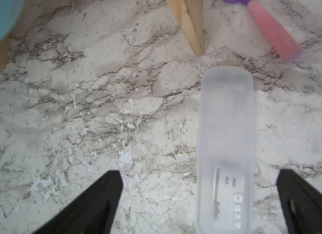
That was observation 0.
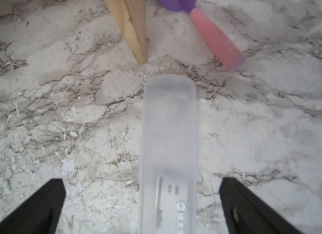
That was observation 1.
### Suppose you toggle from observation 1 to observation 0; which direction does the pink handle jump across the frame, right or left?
right

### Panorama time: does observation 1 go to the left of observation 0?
no

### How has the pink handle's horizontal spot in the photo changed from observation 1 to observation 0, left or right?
right

